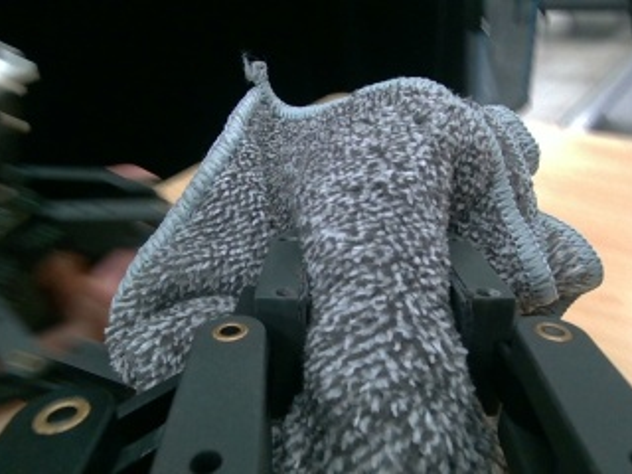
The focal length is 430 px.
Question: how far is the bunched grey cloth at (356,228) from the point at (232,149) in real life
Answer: Estimated: 0.052 m.

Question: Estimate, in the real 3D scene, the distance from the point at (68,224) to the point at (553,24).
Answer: Around 3.692 m, point to point.

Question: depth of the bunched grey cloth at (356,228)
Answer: 0.081 m from the camera.

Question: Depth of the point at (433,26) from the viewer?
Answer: It's about 1.259 m away.

